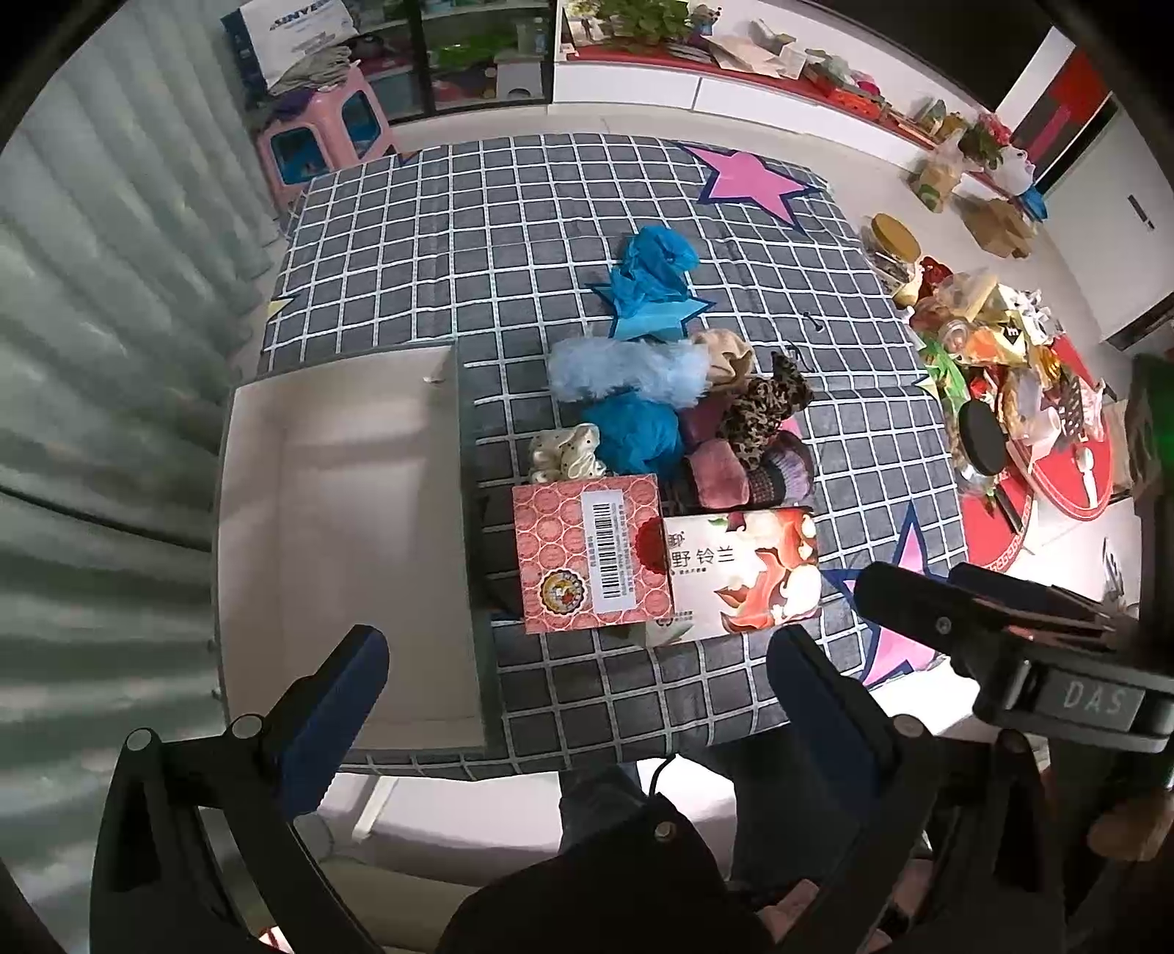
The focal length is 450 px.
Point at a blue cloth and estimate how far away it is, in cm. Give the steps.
Location: (635, 434)
Endpoints: (597, 452), (679, 420)
Size in pixels = √((679 - 597)² + (452 - 420)²) = 88 px
Actual size ≈ 7.2 cm
Distance from the camera = focal length × actual size / size in pixels = 450 × 7.2 / 88 = 36.8 cm
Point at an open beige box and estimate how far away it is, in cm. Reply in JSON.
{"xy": [345, 529], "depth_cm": 35.4}
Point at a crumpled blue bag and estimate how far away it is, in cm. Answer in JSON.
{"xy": [654, 268], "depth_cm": 41.7}
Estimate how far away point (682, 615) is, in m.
0.302
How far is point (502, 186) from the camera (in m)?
0.459
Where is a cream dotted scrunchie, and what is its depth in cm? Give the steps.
Location: (566, 452)
Endpoints: (531, 458), (596, 450)
Size in pixels = √((596 - 531)² + (458 - 450)²) = 65 px
Actual size ≈ 5.1 cm
Distance from the camera = focal length × actual size / size in pixels = 450 × 5.1 / 65 = 35.3 cm
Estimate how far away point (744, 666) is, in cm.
35.0
